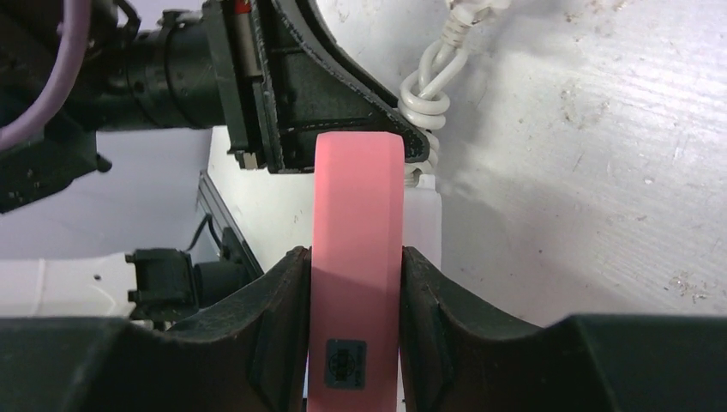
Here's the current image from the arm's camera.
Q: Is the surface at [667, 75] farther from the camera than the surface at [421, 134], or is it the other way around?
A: surface at [421, 134]
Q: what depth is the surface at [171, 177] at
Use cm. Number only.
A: 70.4
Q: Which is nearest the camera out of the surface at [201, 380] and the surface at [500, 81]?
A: surface at [201, 380]
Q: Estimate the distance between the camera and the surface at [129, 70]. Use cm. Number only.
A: 19.6
